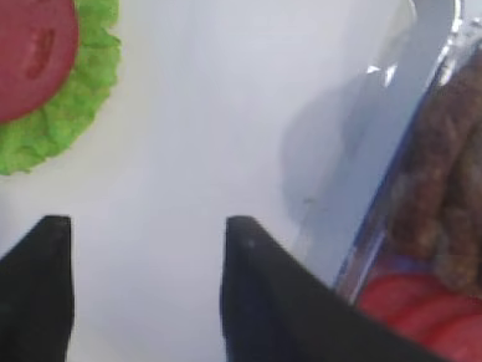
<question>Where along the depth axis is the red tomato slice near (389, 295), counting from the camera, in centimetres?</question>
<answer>25.9 cm</answer>
